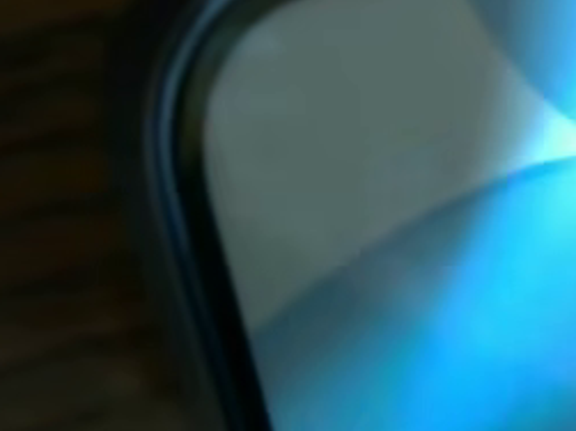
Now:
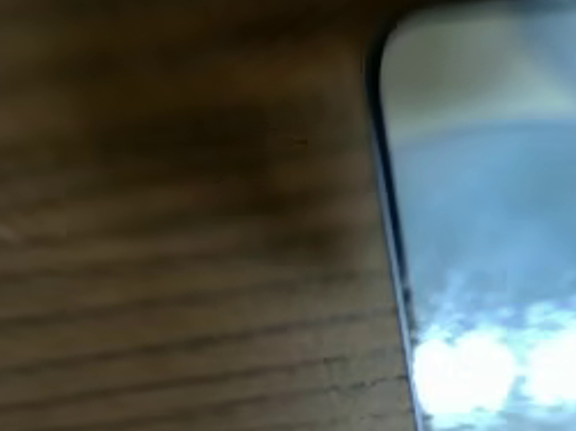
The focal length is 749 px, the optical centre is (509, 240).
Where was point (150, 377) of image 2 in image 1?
out of view
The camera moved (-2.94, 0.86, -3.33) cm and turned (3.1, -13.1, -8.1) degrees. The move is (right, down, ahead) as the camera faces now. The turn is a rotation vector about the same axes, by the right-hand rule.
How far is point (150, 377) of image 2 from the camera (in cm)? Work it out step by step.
In image 1: out of view, so can't triangulate
Depth ≈ 11.9 cm
